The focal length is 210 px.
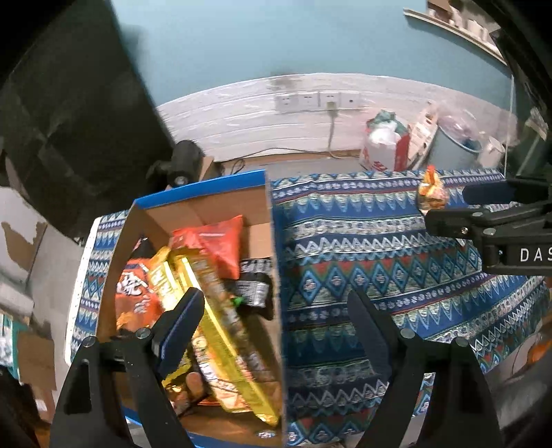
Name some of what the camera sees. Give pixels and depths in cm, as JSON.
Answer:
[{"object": "red pack", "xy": [221, 241], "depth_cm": 28.7}, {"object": "orange bag", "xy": [135, 293], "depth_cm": 21.6}, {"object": "long gold pack", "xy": [221, 310], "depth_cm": 19.8}, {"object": "blue box", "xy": [276, 241], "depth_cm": 19.2}, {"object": "black pack", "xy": [254, 293], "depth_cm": 25.1}, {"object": "patterned tablecloth", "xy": [380, 258], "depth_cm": 28.4}]

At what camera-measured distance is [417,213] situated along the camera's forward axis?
317mm

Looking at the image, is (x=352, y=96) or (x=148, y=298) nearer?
(x=148, y=298)

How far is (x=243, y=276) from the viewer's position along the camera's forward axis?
0.880 feet

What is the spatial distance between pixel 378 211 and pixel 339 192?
0.246 ft

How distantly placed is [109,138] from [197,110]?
0.39m

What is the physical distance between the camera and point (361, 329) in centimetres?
8.6

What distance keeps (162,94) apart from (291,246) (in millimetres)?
830

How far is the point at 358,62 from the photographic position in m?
0.54

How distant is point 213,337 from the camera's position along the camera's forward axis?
0.19m

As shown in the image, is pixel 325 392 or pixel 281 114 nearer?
pixel 325 392

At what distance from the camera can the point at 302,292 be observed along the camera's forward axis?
26.7cm

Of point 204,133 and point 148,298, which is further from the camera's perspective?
point 204,133

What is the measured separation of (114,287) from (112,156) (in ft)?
1.76

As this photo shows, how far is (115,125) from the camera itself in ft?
1.61

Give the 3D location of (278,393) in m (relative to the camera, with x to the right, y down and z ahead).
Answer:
(0.004, 0.173, 0.179)

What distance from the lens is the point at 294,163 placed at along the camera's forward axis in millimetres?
940

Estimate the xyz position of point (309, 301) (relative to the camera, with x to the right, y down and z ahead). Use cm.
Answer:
(4.5, 8.9, 25.8)
